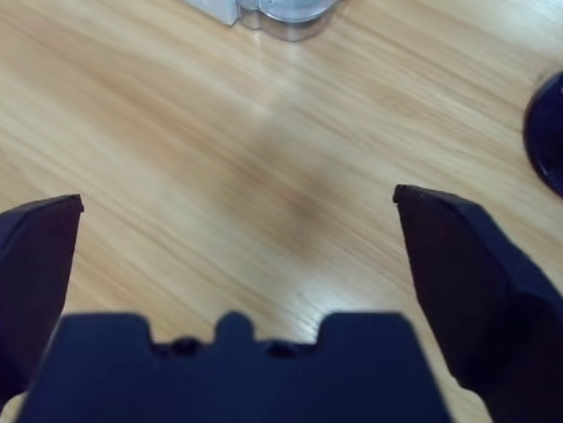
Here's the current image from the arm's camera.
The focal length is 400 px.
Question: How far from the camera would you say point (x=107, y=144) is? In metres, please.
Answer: Somewhere near 0.319 m.

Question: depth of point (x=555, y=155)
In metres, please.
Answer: I'd estimate 0.308 m.

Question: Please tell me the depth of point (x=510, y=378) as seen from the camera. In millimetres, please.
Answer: Depth: 82 mm.

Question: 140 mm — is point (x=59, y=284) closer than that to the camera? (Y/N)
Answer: Y

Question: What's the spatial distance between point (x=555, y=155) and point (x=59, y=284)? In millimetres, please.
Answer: ~331 mm

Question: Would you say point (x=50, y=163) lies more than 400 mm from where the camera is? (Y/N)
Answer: N

